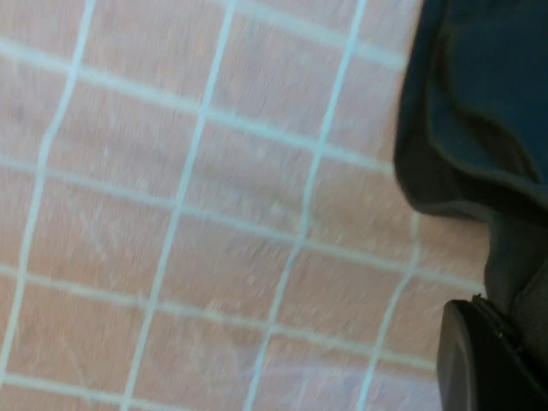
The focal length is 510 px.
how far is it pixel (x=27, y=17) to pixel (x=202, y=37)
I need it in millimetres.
61 millimetres

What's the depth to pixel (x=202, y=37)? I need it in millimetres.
196 millimetres

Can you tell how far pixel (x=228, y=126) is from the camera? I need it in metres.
0.201 metres

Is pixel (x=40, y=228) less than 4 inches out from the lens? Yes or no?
No

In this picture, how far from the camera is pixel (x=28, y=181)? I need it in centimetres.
19.3 centimetres

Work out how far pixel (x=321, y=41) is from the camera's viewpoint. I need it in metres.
0.202 metres

